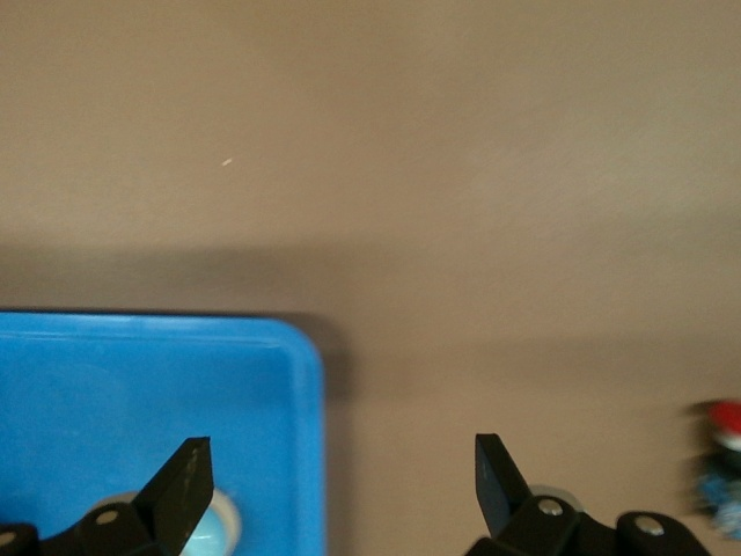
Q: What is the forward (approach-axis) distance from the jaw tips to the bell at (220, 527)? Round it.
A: 5 inches in the pointing direction.
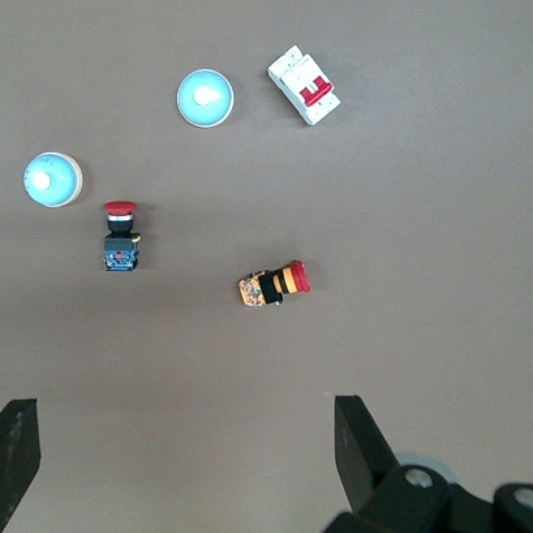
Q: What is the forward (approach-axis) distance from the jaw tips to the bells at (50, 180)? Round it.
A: 16 inches in the pointing direction.
